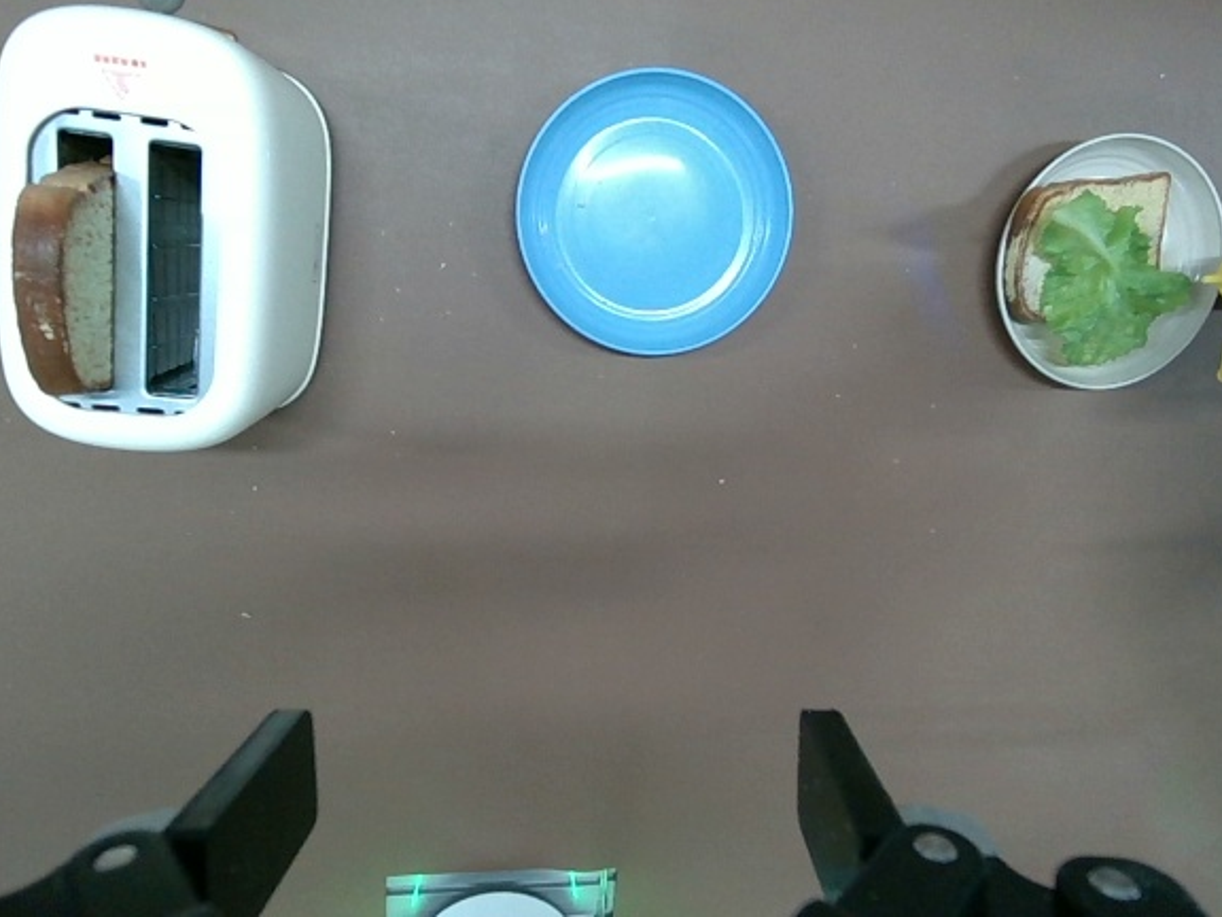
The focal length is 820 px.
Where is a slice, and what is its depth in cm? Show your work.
Pixel: (64, 215)
Edges: (63, 168), (63, 393)
Size in pixels = 393 - 168 = 225 px
True size: about 10.4 cm
Depth = focal length * true size / size in pixels = 820 * 10.4 / 225 = 37.9 cm
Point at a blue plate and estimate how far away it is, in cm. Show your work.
Pixel: (654, 206)
Edges: (655, 68), (655, 353)
Size in pixels = 353 - 68 = 285 px
True size: about 19.8 cm
Depth = focal length * true size / size in pixels = 820 * 19.8 / 285 = 57.0 cm
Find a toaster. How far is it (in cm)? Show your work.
Pixel: (215, 143)
Edges: (161, 13), (161, 448)
Size in pixels = 448 - 13 = 435 px
True size: about 21.7 cm
Depth = focal length * true size / size in pixels = 820 * 21.7 / 435 = 40.9 cm
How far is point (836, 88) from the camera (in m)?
0.606
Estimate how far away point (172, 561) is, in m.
0.608
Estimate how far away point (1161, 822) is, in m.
0.797
